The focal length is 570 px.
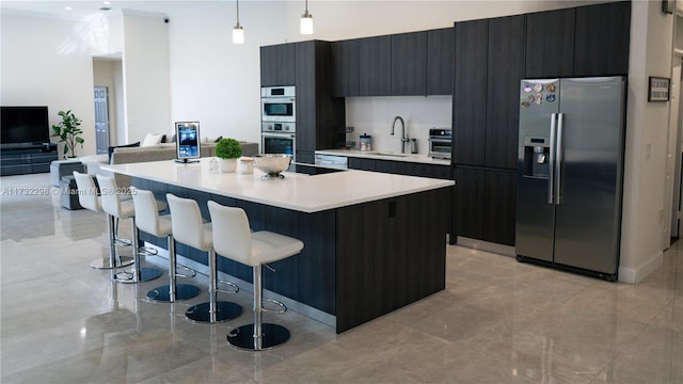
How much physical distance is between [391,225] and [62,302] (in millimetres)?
2604

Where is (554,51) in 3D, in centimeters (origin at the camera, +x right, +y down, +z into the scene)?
(191, -126, 511)

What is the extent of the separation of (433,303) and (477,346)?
2.63ft

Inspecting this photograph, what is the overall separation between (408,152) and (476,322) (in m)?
3.41

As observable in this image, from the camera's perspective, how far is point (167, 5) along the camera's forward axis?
10.8 meters

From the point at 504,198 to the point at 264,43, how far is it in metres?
5.38

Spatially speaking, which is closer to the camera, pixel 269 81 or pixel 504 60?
pixel 504 60

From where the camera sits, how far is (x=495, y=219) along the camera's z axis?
5.71 m

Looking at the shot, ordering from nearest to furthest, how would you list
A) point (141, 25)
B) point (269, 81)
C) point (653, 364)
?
point (653, 364)
point (269, 81)
point (141, 25)

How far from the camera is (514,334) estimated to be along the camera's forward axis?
12.4 feet

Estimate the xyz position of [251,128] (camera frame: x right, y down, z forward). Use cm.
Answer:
(-159, -112, 1002)

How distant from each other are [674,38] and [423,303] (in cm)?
352

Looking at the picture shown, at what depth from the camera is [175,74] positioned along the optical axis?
39.6 ft

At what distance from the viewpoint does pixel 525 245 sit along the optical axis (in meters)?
5.39

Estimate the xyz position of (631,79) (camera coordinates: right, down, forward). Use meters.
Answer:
(2.38, -0.93, 4.68)

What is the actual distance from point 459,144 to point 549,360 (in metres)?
2.98

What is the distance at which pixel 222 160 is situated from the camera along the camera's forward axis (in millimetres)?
4938

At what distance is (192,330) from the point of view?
3.86 meters

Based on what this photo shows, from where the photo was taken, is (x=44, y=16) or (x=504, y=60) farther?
(x=44, y=16)

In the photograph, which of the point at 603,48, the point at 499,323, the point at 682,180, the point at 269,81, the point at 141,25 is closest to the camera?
the point at 499,323

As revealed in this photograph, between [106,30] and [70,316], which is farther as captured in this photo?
[106,30]

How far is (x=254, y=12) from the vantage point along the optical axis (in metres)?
9.53

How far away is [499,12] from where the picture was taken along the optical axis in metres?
6.16
